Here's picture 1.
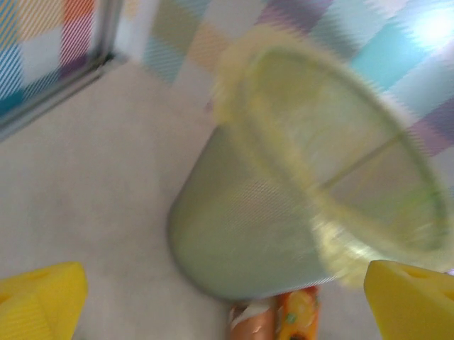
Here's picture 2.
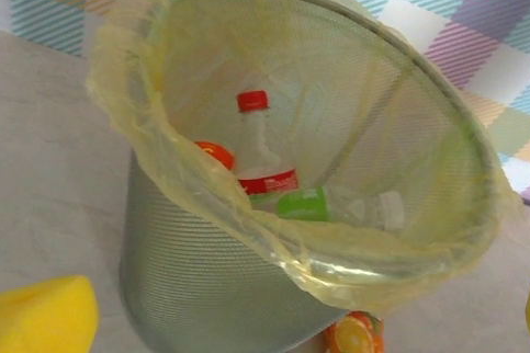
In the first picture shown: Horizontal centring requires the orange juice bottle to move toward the left.
